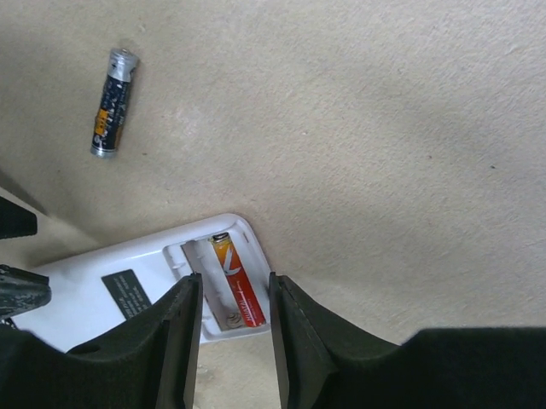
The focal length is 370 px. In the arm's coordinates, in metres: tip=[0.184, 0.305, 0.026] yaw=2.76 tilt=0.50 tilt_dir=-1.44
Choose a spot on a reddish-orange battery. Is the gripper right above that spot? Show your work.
Reddish-orange battery: at (224, 249)
Going straight down, the gripper lands at: (239, 268)
Gap right in the picture: about -0.006 m
Gap up in the picture: about 0.009 m
Picture right, in the arm's axes = (cos(yaw), sin(yaw)) = (cos(2.76), sin(2.76)) = (-0.928, 0.372)
Picture up, in the arm's axes = (-sin(yaw), cos(yaw)) = (-0.372, -0.928)
Move = gap right * picture right + gap up * picture up = -0.006 * (-0.928, 0.372) + 0.009 * (-0.372, -0.928) = (0.002, -0.011) m
Goal = tip + move = (0.184, 0.305) + (0.002, -0.011) = (0.186, 0.294) m
Length of the move = sqrt(0.002^2 + (-0.011)^2) = 0.011 m
Lined up (within 0.02 m)? 0.011 < 0.02, so yes
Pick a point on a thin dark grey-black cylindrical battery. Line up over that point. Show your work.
Thin dark grey-black cylindrical battery: at (124, 61)
Going straight down, the gripper lands at: (239, 268)
Gap right in the picture: about -0.042 m
Gap up in the picture: about 0.080 m
Picture right, in the arm's axes = (cos(yaw), sin(yaw)) = (cos(2.76), sin(2.76)) = (-0.928, 0.372)
Picture up, in the arm's axes = (-sin(yaw), cos(yaw)) = (-0.372, -0.928)
Move = gap right * picture right + gap up * picture up = -0.042 * (-0.928, 0.372) + 0.080 * (-0.372, -0.928) = (0.009, -0.090) m
Goal = tip + move = (0.184, 0.305) + (0.009, -0.090) = (0.193, 0.215) m
Length of the move = sqrt(0.009^2 + (-0.090)^2) = 0.090 m
Lined up already (within 0.02 m)? 0.090 >= 0.02, so no
